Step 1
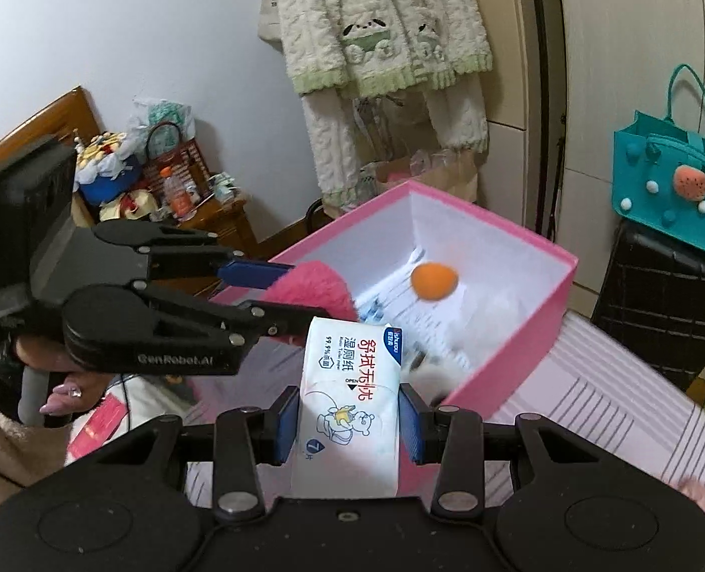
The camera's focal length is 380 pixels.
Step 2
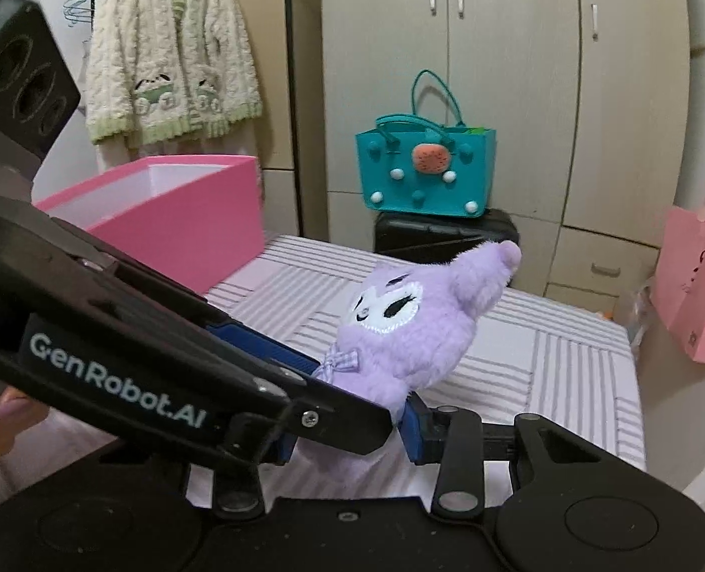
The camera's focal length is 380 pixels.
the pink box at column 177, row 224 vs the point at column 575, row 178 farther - the point at column 575, row 178
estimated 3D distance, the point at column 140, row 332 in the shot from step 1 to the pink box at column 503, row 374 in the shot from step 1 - 0.229 m
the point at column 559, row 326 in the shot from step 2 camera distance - 0.288 m
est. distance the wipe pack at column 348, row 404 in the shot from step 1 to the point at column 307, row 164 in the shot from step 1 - 1.474 m
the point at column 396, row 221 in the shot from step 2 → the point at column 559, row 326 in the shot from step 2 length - 0.592 m
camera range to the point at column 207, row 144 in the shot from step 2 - 1.095 m
